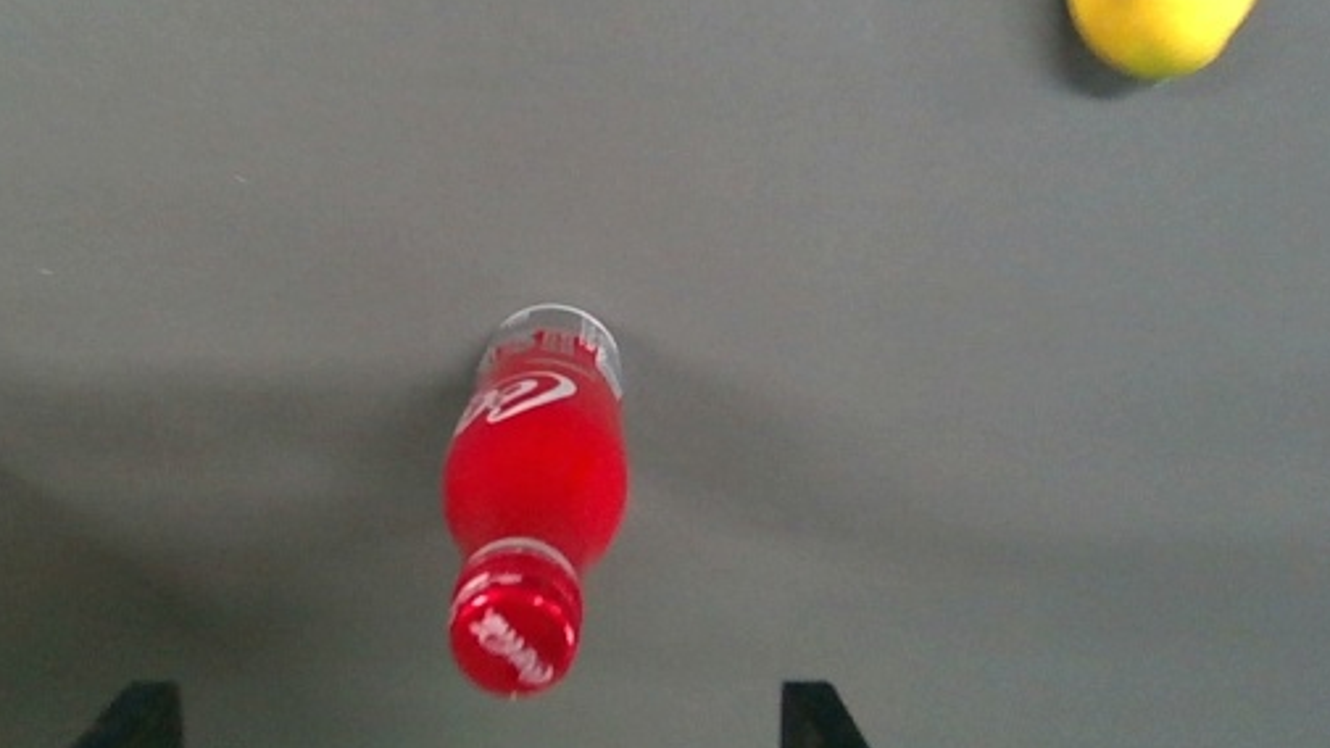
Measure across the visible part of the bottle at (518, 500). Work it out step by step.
True size: about 4.7 cm
Opposite edges: (443, 500), (625, 500)
Apparent size = 625 - 443 = 182 px
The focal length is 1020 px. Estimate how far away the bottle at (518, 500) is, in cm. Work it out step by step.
Depth = focal length * true size / apparent size = 1020 * 4.7 / 182 = 26.3 cm
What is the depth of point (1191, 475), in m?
0.390
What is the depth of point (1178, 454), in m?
0.388
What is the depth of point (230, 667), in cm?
43.2
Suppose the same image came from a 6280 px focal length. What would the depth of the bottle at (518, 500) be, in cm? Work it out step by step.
Depth = focal length * true size / apparent size = 6280 * 4.7 / 182 = 162.2 cm
